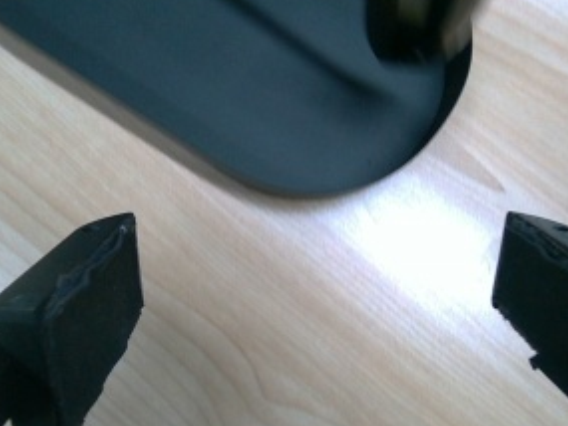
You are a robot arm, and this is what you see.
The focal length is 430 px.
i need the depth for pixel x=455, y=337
22.2 centimeters.

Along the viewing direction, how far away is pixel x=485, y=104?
23.6 centimeters.

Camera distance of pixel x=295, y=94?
23.4 centimeters.

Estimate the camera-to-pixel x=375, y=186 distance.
23.0 centimeters.

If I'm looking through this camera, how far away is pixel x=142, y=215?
22.5 centimeters.

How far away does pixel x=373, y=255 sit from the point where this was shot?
22.6 centimeters.

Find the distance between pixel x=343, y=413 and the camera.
21.7 centimeters.

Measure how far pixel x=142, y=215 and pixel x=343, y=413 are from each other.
14.3 centimeters.

